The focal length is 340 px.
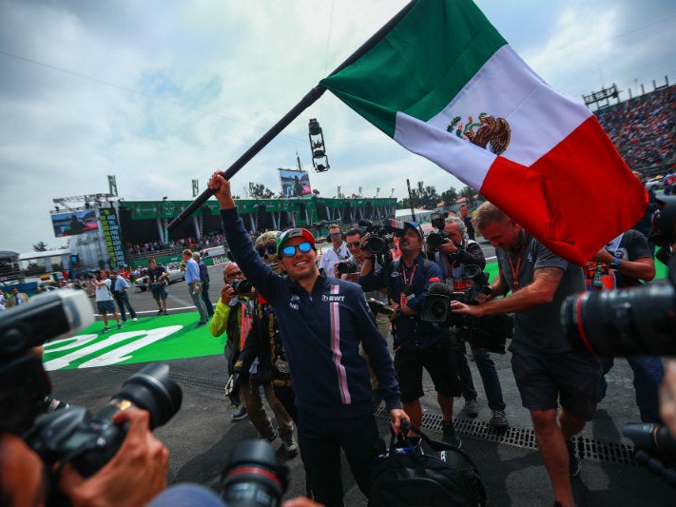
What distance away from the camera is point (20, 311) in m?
0.97

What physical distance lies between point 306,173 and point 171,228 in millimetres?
67937

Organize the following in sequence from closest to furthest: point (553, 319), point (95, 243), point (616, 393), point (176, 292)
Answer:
point (553, 319) → point (616, 393) → point (176, 292) → point (95, 243)

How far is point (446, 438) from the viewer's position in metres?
3.09

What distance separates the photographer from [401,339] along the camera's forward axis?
310 cm

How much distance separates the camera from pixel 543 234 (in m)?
2.24

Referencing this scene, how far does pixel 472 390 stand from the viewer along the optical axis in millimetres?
3531

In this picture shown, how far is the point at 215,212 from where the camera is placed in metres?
37.9

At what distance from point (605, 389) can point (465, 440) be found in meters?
1.44

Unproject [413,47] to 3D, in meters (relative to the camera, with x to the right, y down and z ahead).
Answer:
(0.61, -1.68, 2.81)

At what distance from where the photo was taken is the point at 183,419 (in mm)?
4309

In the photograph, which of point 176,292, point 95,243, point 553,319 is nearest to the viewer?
point 553,319

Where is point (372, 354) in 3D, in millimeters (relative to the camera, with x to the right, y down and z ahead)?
(219, 648, 2213)

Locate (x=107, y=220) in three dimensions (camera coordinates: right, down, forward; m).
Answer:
(-20.70, -2.98, 31.17)

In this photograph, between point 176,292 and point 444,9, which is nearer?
point 444,9

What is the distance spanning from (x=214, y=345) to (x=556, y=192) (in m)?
6.91

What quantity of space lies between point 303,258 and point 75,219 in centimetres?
4406

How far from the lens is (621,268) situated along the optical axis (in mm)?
2863

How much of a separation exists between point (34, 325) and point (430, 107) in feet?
9.21

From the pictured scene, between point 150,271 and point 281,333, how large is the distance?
38.8ft

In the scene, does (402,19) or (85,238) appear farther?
(85,238)

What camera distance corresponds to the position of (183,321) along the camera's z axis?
10.2 m

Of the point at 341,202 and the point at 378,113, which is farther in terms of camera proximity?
the point at 341,202
